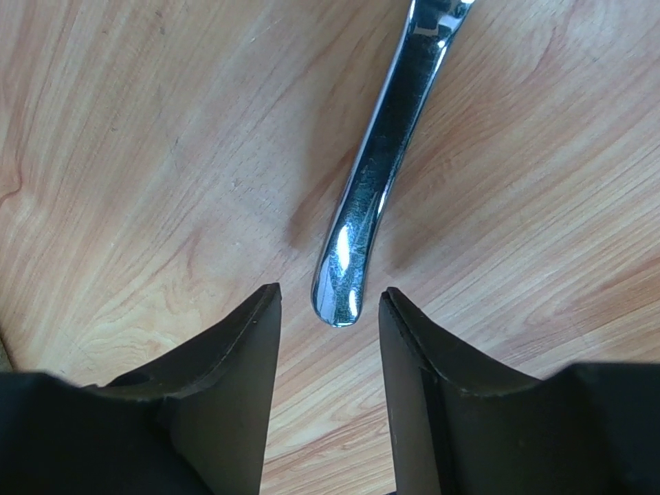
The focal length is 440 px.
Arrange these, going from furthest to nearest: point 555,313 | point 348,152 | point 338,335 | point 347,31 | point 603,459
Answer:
point 338,335 → point 555,313 → point 348,152 → point 347,31 → point 603,459

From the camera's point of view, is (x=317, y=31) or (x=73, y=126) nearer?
(x=317, y=31)

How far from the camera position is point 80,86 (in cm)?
13.1

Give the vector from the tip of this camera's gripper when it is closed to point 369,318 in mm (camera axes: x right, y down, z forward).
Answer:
(16, 11, 25)

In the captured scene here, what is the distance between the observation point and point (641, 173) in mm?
119

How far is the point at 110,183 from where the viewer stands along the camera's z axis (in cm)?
15.2

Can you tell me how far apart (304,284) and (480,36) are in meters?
0.101

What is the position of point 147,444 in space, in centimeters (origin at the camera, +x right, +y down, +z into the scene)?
(-2.1, 2.3, 5.2)

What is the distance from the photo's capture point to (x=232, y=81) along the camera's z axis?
0.401 feet

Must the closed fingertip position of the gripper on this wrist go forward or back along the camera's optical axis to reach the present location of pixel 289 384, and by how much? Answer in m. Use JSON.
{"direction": "forward", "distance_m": 0.064}

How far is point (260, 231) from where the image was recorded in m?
0.155

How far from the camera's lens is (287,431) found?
24.3cm

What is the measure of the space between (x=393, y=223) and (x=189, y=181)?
0.225 feet

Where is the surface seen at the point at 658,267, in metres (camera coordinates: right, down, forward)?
(0.103, 0.006, 0.138)

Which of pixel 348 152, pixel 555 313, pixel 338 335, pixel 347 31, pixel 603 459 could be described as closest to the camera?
pixel 603 459

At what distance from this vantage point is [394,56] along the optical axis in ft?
0.360

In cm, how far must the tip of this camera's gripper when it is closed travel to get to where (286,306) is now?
3.4

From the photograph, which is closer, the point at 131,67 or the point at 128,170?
the point at 131,67

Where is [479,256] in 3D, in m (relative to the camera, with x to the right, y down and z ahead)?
(0.049, 0.003, 0.146)

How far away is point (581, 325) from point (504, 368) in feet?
0.322

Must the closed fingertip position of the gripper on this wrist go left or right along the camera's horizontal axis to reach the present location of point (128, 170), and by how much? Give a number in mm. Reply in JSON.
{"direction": "left", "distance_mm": 67}

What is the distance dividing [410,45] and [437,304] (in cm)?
9.2

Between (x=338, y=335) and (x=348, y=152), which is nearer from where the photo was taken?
(x=348, y=152)

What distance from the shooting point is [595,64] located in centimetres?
10.5

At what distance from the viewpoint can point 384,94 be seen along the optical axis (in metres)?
0.115

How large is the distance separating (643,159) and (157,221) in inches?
6.02

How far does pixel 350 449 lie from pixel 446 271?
0.142 m
